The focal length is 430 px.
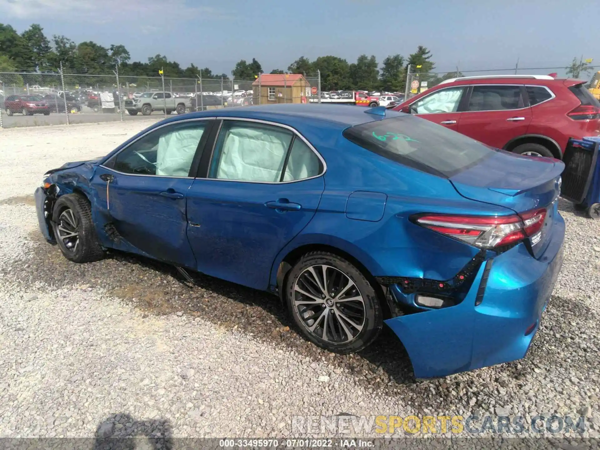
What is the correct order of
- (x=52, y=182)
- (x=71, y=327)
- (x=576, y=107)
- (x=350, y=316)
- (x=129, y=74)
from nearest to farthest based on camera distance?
(x=350, y=316) → (x=71, y=327) → (x=52, y=182) → (x=576, y=107) → (x=129, y=74)

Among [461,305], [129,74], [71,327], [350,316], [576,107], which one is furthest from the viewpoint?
[129,74]

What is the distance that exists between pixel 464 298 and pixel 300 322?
1.20 meters

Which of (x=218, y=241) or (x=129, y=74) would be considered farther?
(x=129, y=74)

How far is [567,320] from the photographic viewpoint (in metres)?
3.31

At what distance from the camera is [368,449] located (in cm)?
226

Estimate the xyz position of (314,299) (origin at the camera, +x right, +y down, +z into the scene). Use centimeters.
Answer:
(10, 51, 296)

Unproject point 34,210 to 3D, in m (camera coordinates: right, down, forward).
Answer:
(-4.11, -0.22, 6.71)

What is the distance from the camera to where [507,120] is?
6949 mm

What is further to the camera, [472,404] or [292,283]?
[292,283]

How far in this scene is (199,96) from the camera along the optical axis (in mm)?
30047

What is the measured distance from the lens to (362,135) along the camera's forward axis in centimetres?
289

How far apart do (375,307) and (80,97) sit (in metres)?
27.7

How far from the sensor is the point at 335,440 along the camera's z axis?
233 cm

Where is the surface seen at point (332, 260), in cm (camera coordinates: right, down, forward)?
(21, 22, 275)

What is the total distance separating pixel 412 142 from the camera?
3.01 metres

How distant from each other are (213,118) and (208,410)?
7.20ft

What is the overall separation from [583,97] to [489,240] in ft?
19.6

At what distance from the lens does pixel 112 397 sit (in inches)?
105

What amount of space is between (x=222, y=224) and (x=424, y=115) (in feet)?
18.5

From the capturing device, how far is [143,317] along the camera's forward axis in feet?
11.8

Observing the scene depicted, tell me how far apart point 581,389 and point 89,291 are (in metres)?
3.94
